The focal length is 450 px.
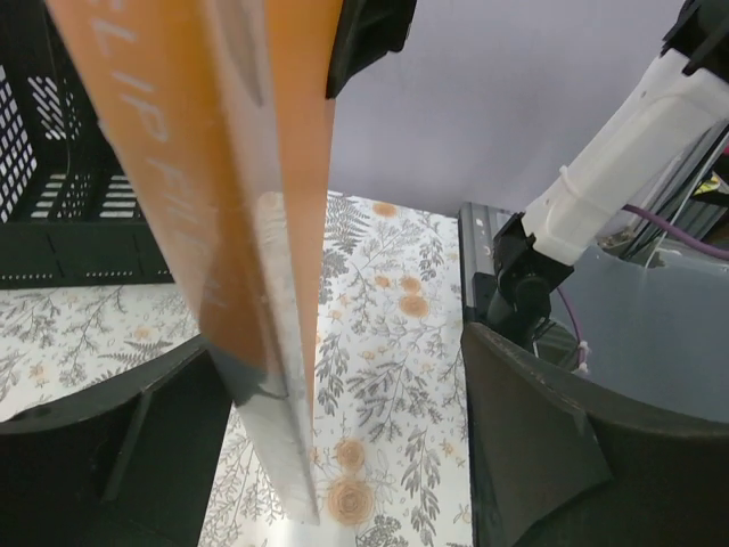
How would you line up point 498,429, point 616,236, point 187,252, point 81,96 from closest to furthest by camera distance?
point 187,252 < point 498,429 < point 81,96 < point 616,236

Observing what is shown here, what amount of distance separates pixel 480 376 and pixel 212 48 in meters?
0.11

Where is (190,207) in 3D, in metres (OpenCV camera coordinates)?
(-0.026, -0.011, 0.070)

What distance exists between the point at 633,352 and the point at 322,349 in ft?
1.33

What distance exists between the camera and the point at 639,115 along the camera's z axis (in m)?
0.36

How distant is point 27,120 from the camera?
0.60 metres

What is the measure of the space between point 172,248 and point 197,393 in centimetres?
4.3

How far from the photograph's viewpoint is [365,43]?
25.0 centimetres

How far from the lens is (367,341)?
51.7 centimetres

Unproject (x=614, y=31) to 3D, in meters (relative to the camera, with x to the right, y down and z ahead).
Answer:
(0.347, -0.330, 0.592)

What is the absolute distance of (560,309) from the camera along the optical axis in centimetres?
61.8

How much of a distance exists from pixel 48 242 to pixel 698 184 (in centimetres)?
87.3

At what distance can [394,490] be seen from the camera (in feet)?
1.30

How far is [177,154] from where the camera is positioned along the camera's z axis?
0.206 feet

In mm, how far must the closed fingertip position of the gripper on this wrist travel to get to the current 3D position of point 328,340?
365

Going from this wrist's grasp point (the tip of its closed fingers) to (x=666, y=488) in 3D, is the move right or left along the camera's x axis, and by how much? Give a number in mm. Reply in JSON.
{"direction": "right", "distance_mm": 39}

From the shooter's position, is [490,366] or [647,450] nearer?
[647,450]

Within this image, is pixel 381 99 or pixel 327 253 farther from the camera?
pixel 381 99

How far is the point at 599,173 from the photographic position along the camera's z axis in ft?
1.29

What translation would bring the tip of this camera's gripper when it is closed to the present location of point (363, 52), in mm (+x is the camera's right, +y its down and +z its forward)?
(6, -144, 100)

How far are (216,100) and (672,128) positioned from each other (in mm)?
417

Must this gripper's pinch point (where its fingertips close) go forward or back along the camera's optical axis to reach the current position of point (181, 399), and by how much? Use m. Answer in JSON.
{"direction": "back", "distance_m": 0.052}

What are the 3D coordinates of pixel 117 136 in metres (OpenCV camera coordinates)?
(-0.034, -0.020, 0.063)

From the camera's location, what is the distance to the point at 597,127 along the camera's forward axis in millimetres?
674

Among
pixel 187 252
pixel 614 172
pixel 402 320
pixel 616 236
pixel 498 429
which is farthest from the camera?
pixel 616 236

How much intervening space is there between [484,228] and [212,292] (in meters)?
0.70

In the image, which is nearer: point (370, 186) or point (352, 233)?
point (352, 233)
